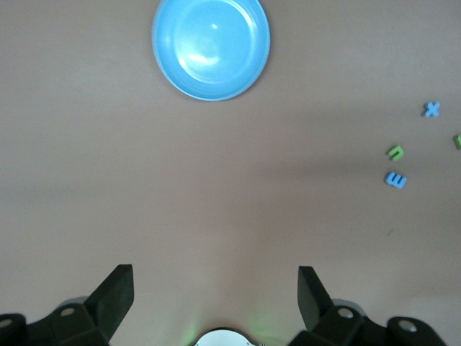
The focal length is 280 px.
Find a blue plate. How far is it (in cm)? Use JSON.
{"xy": [212, 43], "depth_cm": 49.7}
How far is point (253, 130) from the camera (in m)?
0.545
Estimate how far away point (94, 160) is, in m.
0.568
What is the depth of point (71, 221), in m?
0.610
